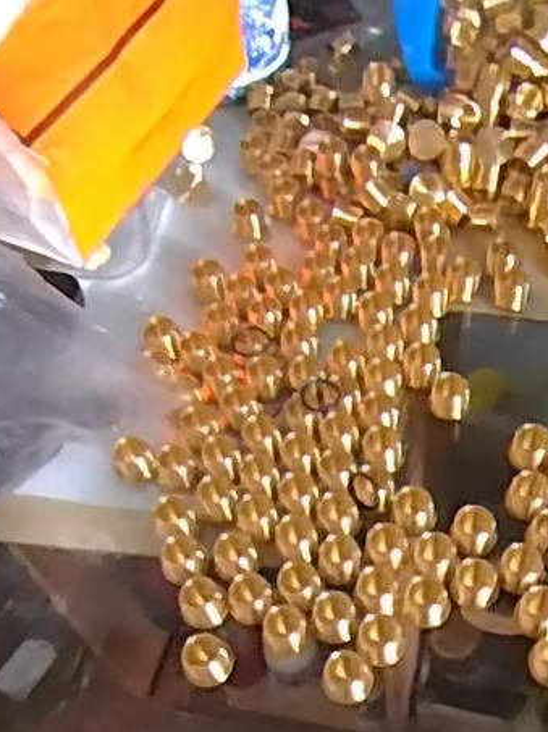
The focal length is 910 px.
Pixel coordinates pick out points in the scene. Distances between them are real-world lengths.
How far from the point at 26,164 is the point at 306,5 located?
0.323m

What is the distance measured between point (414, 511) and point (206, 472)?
0.331 ft

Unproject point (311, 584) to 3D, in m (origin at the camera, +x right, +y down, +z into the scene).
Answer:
(0.016, 0.096, 0.395)

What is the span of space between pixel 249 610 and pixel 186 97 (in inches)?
9.82

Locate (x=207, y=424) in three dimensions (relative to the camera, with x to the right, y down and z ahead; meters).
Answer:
(-0.032, 0.030, 0.460)

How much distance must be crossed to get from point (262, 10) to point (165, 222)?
137 mm

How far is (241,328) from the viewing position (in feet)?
1.598

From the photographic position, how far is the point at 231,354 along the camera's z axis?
0.481 m

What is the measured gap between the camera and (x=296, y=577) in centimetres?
39.6

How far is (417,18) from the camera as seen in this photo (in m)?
0.555

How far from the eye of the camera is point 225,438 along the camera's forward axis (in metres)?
0.444

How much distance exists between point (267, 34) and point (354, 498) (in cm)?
31.0

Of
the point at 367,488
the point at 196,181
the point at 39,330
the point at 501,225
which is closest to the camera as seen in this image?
the point at 39,330

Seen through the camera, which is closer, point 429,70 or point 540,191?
point 540,191

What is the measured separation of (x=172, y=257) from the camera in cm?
55.8

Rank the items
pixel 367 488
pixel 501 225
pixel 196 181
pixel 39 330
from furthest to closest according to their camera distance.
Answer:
pixel 196 181, pixel 501 225, pixel 367 488, pixel 39 330

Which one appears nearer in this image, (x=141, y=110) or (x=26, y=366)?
(x=26, y=366)

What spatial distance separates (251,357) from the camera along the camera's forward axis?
0.477 meters

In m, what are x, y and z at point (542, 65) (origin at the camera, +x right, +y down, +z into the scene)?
(0.153, -0.169, 0.532)

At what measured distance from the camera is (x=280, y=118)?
0.580 metres

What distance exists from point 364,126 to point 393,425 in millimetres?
197

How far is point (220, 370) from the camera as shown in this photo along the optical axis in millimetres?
476

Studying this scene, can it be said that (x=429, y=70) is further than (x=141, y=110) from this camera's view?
Yes
